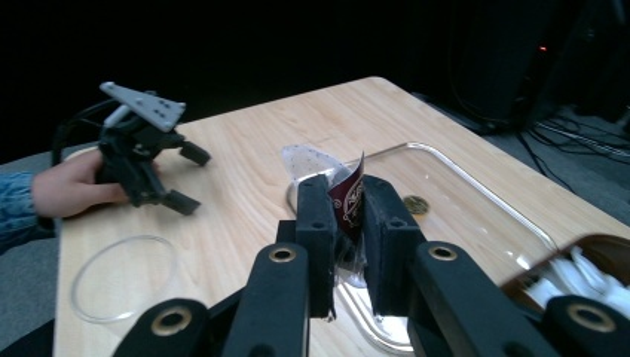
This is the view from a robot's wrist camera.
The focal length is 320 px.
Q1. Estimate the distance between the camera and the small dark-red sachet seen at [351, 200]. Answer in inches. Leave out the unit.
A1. 3.8

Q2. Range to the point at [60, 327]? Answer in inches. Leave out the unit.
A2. 11.6

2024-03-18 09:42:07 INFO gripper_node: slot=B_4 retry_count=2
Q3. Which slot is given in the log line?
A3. The slot given in the log line is B_4.

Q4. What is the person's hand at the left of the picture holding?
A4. A hand-held gripper

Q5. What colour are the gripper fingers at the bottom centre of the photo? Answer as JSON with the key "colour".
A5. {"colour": "black"}

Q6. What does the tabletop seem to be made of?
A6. It seems to be made of light-coloured wood or a wood-look laminate.

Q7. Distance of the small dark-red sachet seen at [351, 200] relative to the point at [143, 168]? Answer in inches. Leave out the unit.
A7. 13.1

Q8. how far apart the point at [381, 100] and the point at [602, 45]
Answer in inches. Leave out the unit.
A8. 70.5

